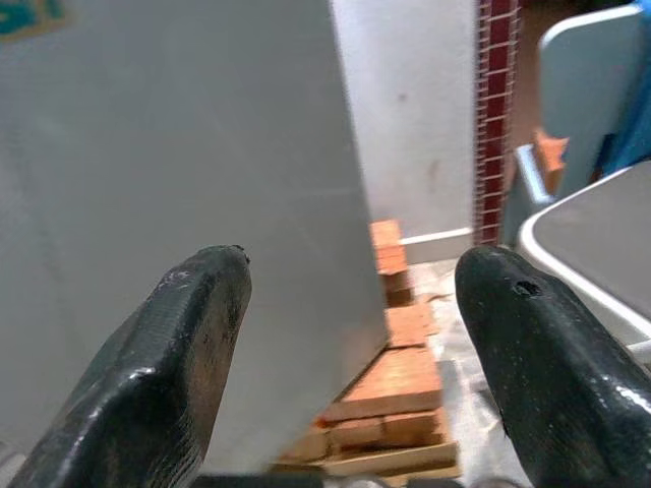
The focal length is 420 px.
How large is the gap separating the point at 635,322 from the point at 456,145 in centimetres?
63.7

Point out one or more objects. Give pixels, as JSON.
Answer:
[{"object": "bricks", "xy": [392, 391]}]

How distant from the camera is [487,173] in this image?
1.023m

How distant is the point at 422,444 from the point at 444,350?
256 millimetres

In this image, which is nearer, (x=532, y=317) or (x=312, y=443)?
(x=532, y=317)

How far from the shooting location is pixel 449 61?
0.885 m

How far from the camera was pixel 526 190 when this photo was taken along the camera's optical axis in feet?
3.144

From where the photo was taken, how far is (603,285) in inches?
19.61

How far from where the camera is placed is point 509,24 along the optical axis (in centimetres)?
82.9

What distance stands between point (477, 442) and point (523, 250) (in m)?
0.452

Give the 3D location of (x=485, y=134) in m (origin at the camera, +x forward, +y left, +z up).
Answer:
(0.958, -0.367, 0.257)

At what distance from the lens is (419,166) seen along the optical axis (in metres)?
1.028

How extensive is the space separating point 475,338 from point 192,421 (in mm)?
62

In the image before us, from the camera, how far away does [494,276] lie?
0.270 feet

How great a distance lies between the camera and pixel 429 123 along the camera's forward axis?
0.962m

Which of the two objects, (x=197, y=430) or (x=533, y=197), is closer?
(x=197, y=430)

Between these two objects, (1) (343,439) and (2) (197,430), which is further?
(1) (343,439)

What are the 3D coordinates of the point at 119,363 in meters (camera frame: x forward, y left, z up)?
(0.058, 0.030, -0.017)
